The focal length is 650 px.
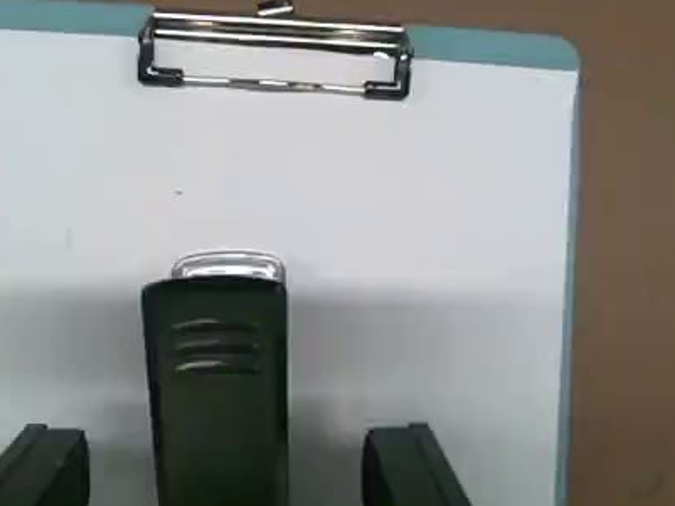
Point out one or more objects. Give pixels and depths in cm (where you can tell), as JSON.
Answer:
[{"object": "paper", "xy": [401, 229], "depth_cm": 23.4}, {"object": "stapler", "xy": [219, 456]}]

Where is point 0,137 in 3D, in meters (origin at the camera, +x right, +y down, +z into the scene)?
(-0.118, -0.041, 0.215)

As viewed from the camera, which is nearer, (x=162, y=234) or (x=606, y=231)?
(x=162, y=234)

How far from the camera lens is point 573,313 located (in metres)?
0.244

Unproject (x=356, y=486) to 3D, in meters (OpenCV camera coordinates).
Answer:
(0.006, 0.082, 0.231)

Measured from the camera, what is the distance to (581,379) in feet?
0.804

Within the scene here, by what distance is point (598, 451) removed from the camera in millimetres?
246

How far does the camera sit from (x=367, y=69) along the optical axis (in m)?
0.232

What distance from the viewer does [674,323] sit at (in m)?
0.250

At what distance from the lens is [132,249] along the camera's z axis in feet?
0.725

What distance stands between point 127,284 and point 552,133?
16.1 cm

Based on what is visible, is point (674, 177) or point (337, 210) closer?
point (337, 210)

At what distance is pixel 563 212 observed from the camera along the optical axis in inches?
9.57

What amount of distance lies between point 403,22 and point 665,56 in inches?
3.91

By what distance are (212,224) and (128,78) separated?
6.0 cm

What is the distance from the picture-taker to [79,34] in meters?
0.220

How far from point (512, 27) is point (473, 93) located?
30 millimetres
